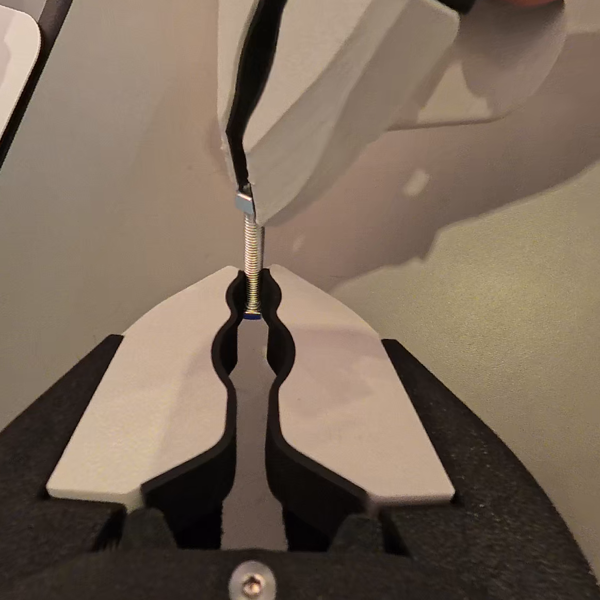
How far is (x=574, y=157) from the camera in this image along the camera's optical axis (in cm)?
20.0

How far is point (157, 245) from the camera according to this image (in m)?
0.238

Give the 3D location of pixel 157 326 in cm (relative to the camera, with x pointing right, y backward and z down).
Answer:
(-3.5, -9.5, 0.6)

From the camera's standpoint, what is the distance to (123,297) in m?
0.239

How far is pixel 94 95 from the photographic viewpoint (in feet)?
0.850

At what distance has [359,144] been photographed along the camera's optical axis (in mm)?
78

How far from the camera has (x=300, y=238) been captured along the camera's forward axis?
0.221 metres

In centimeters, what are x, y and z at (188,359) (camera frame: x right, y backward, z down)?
(-2.5, -8.7, 1.2)

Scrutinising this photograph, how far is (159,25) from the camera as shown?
254 millimetres

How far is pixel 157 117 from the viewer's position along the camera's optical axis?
0.247m

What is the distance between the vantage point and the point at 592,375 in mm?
190

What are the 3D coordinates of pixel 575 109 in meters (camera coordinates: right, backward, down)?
(0.121, -0.202, -0.086)
